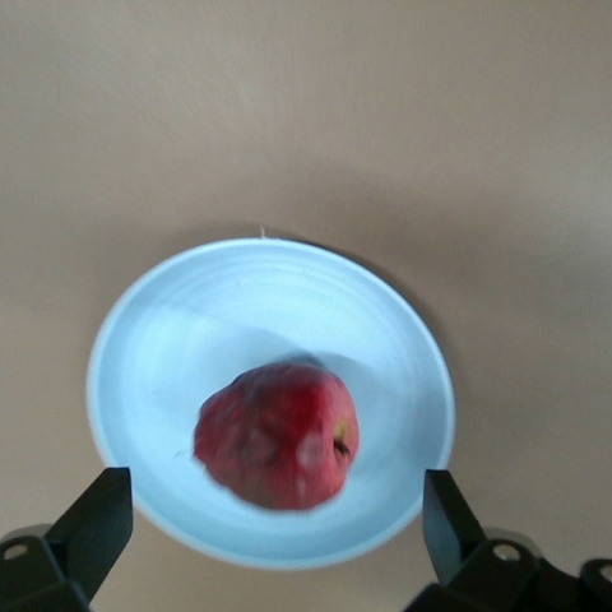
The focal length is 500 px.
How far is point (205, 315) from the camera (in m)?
0.277
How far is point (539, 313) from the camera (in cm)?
26.3
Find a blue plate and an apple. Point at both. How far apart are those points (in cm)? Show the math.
Blue plate: pixel (265, 319), depth ~ 27.6 cm
Apple: pixel (276, 435), depth ~ 21.7 cm
Offset across the image ~ 5.1 cm
Depth offset = 27.6 - 21.7 = 5.9 cm
Distance = sqrt(offset across the image**2 + depth offset**2) = sqrt(5.1**2 + 5.9**2) = 7.8 cm
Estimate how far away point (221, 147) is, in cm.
25.3
